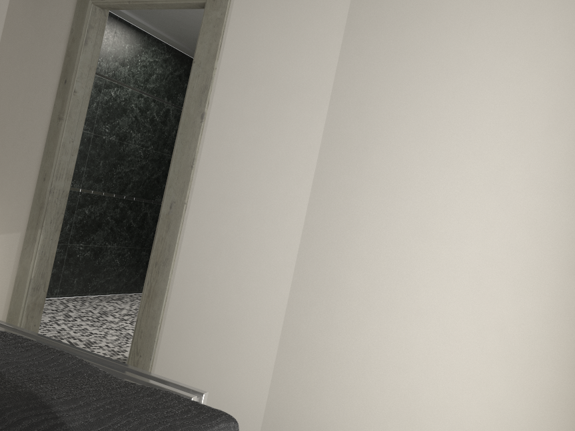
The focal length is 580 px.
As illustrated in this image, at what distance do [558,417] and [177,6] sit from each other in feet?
10.6

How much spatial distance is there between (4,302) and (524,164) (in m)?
3.76

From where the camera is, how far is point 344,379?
2.91 metres

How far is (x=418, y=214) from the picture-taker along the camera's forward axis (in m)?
2.77

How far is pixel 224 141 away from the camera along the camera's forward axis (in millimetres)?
3443

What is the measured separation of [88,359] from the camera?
2375mm

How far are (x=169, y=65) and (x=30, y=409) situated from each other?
5910 millimetres

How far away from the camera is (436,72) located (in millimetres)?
2800

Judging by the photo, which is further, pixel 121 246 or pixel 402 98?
pixel 121 246

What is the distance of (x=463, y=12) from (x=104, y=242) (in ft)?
15.5

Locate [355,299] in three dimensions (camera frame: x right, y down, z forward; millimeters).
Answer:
(344, 424, 2925)

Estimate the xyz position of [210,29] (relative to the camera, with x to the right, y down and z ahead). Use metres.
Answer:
(-0.45, -1.11, 3.57)

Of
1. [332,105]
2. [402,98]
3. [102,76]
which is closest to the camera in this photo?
[402,98]

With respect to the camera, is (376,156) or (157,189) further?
(157,189)

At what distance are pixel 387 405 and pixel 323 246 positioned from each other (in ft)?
2.83

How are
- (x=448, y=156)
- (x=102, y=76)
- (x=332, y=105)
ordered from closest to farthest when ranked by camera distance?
1. (x=448, y=156)
2. (x=332, y=105)
3. (x=102, y=76)

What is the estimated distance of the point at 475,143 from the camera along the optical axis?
8.65ft

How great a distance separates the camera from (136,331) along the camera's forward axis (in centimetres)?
363

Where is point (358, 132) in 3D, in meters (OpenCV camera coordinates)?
(0.37, -0.44, 3.03)

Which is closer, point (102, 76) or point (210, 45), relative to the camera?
point (210, 45)

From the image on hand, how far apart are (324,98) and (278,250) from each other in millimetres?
871

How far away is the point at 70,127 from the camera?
435 centimetres

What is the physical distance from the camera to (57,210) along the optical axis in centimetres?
438
